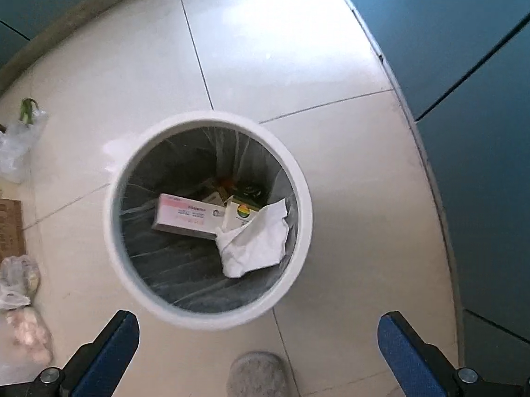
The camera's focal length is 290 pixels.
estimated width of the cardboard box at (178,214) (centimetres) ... 4.9
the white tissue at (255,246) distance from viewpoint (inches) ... 14.4
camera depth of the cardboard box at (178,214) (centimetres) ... 37.6
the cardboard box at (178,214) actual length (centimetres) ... 9.0
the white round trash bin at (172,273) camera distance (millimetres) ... 369
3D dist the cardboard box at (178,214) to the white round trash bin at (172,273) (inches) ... 3.1
